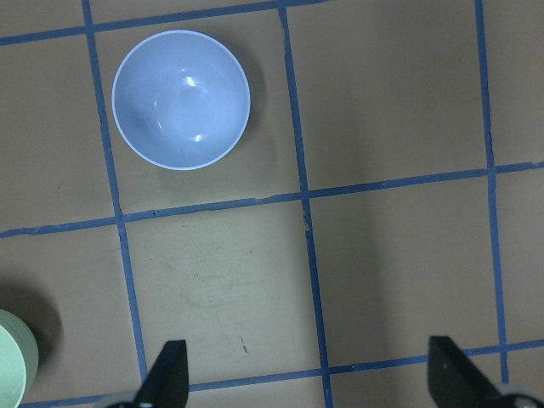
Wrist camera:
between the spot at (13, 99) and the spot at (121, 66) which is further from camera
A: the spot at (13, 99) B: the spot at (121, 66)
A: the spot at (13, 99)
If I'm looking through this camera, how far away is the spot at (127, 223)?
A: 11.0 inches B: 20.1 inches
B: 20.1 inches
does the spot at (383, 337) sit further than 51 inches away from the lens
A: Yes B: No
B: No
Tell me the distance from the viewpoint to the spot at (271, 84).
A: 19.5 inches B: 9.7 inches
A: 19.5 inches
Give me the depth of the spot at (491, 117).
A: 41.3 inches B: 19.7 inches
B: 19.7 inches
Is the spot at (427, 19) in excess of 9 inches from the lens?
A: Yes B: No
A: Yes
